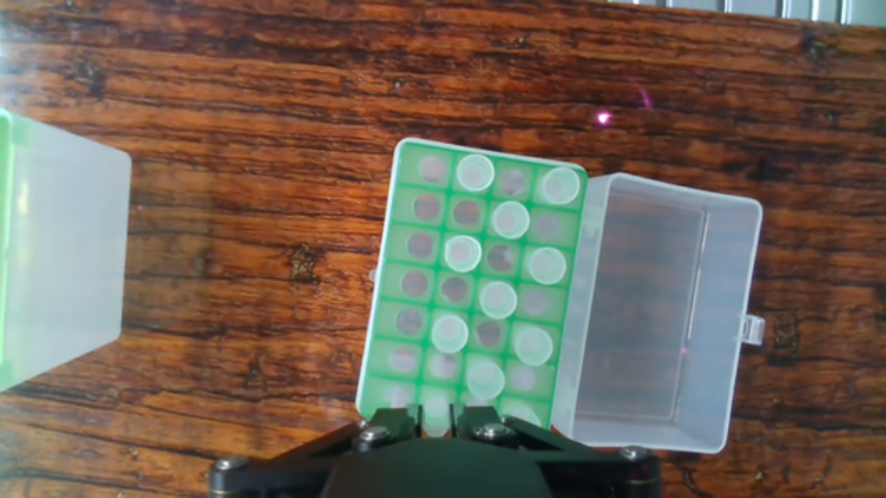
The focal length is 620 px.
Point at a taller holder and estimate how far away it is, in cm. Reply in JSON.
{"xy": [69, 249], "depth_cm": 32.9}
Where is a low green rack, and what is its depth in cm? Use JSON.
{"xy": [388, 277], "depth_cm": 27.3}
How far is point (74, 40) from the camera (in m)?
0.394
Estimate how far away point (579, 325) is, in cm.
28.6
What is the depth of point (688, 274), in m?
0.369
